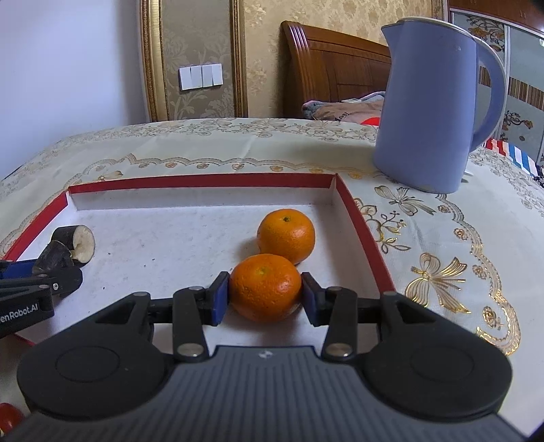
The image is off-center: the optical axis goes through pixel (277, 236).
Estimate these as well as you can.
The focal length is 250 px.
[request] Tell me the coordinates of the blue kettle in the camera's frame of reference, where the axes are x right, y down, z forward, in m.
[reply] (0.204, -0.103, 0.258)
